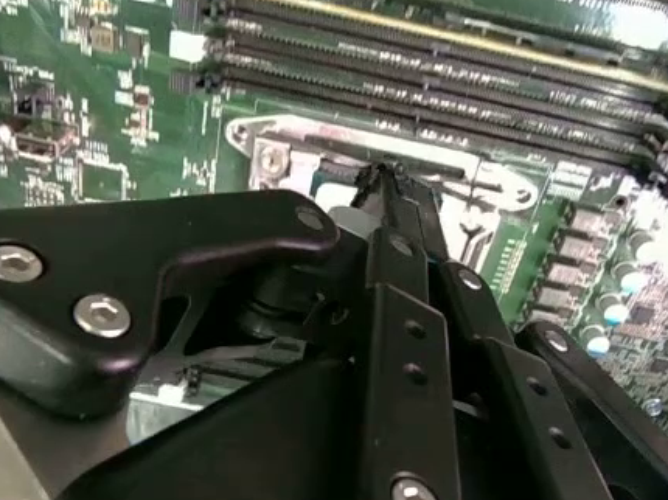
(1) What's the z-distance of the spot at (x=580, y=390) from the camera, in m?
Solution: 0.108
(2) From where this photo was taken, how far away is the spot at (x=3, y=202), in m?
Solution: 0.221
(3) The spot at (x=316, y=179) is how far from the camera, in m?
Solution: 0.200
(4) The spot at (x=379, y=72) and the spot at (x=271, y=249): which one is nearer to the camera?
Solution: spot at (x=271, y=249)
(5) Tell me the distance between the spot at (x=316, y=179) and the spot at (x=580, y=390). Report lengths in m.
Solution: 0.115
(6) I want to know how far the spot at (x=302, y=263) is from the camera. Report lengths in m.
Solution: 0.109
